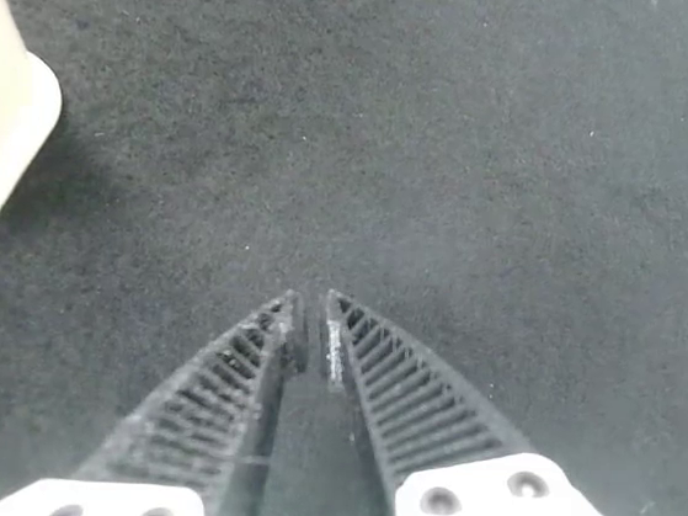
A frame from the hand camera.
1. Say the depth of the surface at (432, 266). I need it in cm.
18.7 cm
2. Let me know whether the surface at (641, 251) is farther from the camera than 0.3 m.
no
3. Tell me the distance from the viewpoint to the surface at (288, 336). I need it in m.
0.119 m
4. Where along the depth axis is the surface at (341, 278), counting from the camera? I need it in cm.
17.7 cm
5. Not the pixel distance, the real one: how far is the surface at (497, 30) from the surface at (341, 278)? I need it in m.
0.127 m
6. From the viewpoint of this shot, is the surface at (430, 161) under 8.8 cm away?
no
